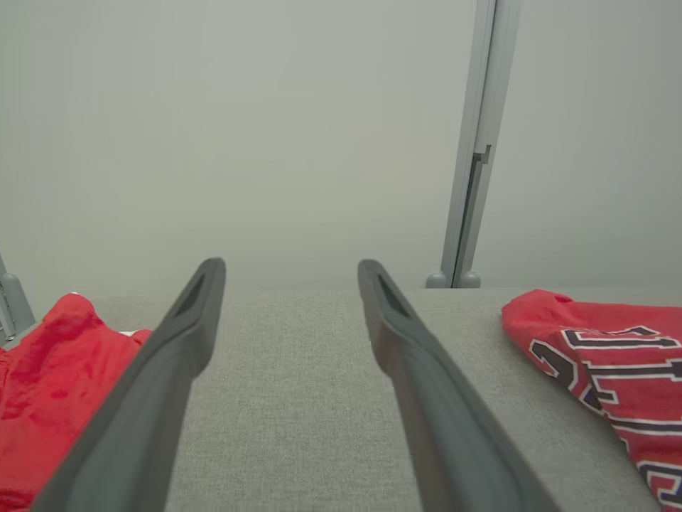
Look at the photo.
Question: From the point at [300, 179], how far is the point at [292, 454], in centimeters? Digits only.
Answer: 51.3

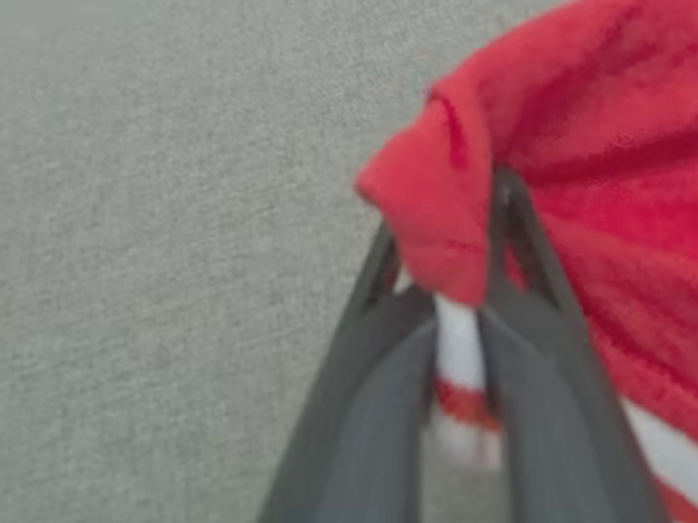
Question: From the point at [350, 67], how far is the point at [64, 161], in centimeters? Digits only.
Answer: 9.4

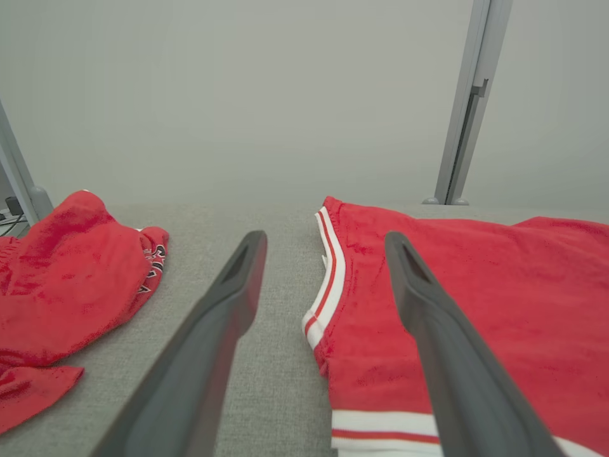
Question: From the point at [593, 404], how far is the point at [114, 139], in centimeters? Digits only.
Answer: 86.4

